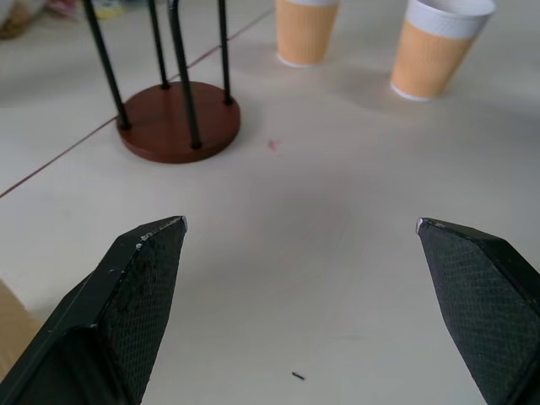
estimated depth of the point at (x=494, y=376) (centimeters):
6.7
depth of the point at (x=396, y=100) (centimeters):
31.9
the point at (x=25, y=184) compared to the point at (x=18, y=342), nearer:
point at (x=18, y=342)
more remote of the point at (x=486, y=240) and the point at (x=260, y=132):
point at (x=260, y=132)
